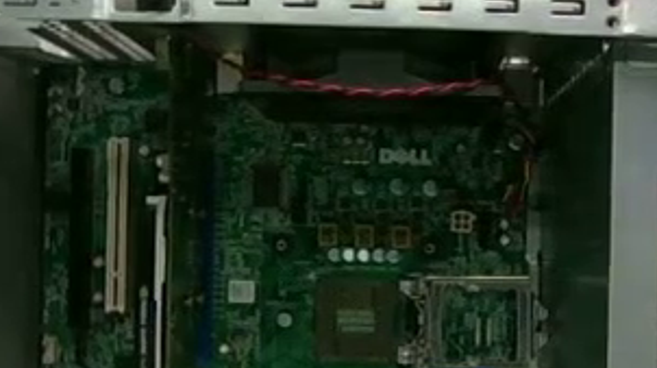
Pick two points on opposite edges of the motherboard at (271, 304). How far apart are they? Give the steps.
Physical span ~ 24.5 cm
Edges: (44, 301), (532, 309)
Span in the image = sqrt((532 - 44)**2 + (309 - 301)**2) = 488 px
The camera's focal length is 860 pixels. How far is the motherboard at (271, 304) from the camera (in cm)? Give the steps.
Distance from the camera = focal length * physical span / span in the image = 860 * 24.5 / 488 = 43.2 cm
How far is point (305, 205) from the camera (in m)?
0.435
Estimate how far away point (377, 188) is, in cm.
43.7
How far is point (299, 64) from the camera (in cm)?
29.8
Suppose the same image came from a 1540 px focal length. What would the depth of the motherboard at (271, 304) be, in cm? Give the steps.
Distance from the camera = focal length * physical span / span in the image = 1540 * 24.5 / 488 = 77.3 cm
